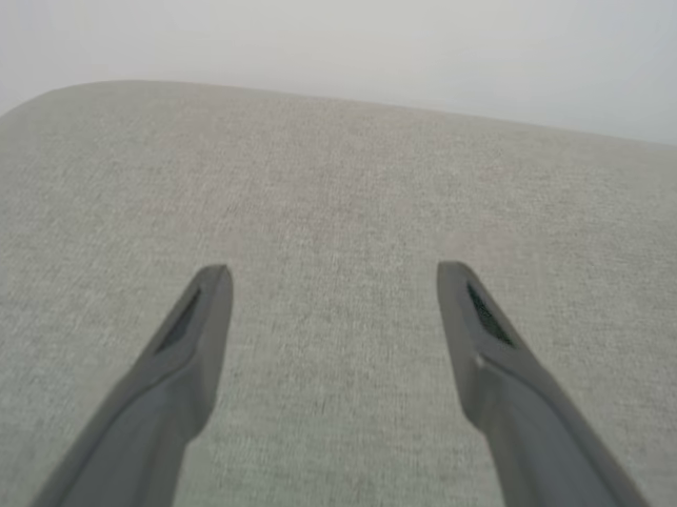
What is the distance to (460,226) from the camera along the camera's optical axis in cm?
27.8

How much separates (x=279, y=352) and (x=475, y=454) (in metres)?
0.082

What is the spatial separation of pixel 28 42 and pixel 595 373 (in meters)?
0.604

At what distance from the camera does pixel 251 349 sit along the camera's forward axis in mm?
216

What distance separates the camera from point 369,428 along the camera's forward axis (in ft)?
0.643

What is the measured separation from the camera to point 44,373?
8.05 inches

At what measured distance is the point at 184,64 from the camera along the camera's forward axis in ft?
1.756

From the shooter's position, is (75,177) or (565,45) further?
(565,45)

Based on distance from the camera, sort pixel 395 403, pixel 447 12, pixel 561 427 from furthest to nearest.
pixel 447 12
pixel 395 403
pixel 561 427

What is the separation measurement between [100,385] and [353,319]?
102 mm

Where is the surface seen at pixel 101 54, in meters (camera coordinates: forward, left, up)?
(0.533, 0.255, 0.213)

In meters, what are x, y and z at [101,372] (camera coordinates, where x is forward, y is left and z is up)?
(0.206, 0.092, -0.046)

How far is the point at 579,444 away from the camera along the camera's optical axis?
0.066m

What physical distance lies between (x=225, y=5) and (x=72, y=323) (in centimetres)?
39.2

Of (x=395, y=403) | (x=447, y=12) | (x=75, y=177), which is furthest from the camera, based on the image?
(x=447, y=12)

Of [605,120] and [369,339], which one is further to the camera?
[605,120]

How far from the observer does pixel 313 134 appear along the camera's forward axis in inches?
13.78

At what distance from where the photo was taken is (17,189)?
0.959 feet

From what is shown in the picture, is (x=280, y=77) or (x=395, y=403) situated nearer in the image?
(x=395, y=403)

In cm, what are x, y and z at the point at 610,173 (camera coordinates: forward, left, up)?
(33.2, -17.6, 5.2)

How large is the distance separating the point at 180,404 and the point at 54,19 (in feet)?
1.893

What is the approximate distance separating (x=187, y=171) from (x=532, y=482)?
0.908 feet

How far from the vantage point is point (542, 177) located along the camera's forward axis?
323mm
